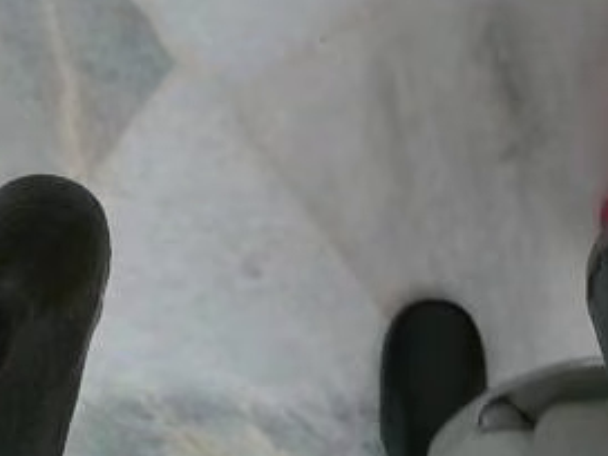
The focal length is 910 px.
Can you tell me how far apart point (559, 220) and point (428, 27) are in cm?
16.2

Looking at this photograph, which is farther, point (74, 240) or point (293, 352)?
point (293, 352)

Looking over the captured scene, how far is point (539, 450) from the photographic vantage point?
25.9 cm

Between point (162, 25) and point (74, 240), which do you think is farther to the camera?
point (162, 25)

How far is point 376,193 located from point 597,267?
527mm

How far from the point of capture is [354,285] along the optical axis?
628 mm

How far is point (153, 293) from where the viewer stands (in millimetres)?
638

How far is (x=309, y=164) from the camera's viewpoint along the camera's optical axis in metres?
0.632

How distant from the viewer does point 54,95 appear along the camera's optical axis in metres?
0.647

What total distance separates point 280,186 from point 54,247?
54.4 cm

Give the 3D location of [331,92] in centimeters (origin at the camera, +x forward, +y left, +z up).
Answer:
(63.2, -2.0, 9.6)

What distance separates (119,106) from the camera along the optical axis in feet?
2.109

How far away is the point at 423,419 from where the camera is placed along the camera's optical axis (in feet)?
1.887

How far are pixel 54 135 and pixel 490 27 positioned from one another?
0.320 meters

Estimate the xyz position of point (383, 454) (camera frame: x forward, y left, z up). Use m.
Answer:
(0.623, -0.055, -0.156)

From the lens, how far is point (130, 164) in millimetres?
642

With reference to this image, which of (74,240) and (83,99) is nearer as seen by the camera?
(74,240)

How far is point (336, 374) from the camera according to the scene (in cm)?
62.7

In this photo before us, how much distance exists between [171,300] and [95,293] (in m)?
0.542

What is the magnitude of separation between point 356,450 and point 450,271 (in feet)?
0.458

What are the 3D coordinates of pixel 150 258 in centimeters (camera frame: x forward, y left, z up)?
(63.9, 10.9, -2.1)
